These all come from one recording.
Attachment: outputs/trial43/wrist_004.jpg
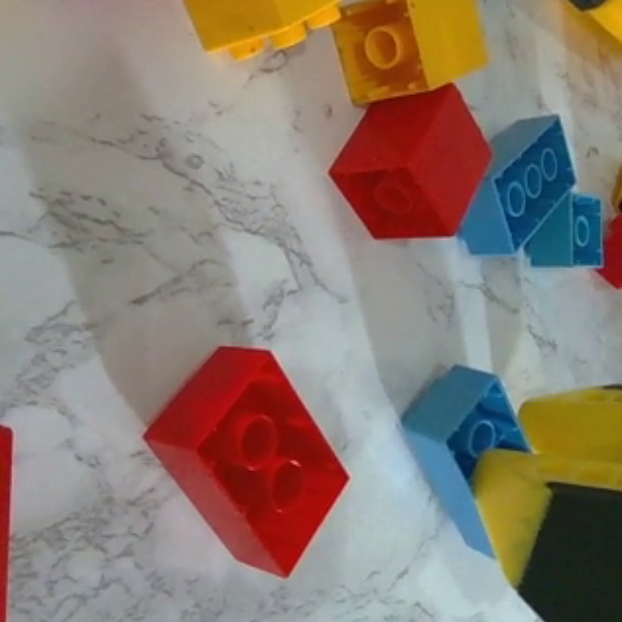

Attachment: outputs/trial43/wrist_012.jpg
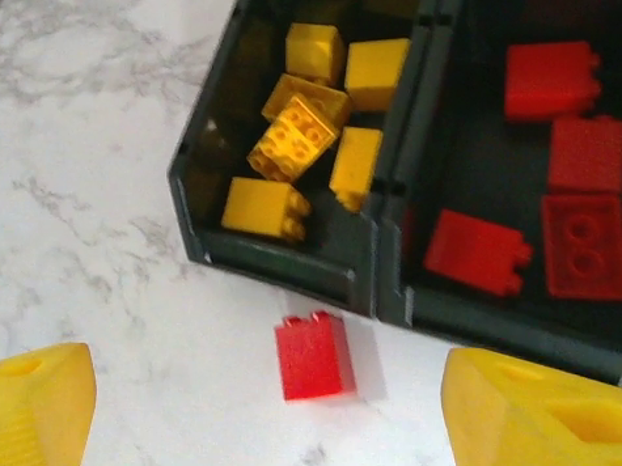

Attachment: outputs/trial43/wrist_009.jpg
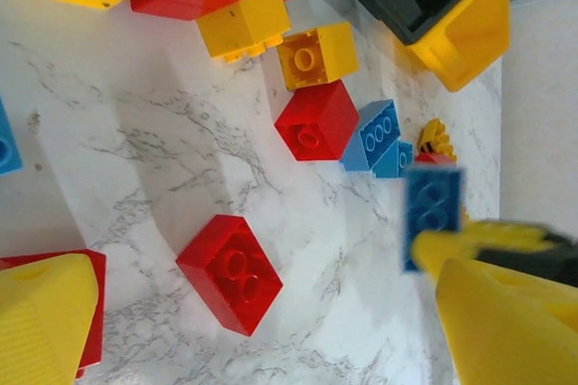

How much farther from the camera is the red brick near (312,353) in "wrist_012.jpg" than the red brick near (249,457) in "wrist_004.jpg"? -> 8.0 cm
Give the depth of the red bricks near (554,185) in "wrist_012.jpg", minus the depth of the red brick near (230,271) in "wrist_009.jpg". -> 8.3 cm
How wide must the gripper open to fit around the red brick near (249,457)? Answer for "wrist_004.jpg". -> ~3.6 cm
